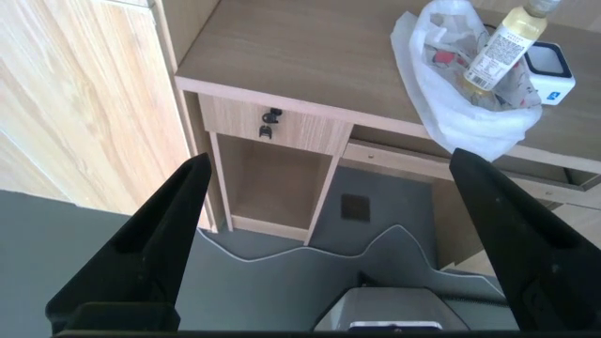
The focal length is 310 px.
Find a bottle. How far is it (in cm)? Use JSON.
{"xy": [520, 29], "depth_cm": 49.3}
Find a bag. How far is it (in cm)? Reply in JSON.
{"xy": [481, 125], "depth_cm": 46.3}
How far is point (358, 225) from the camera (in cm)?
118.9
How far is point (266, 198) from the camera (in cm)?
106.9
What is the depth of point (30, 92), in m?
0.597
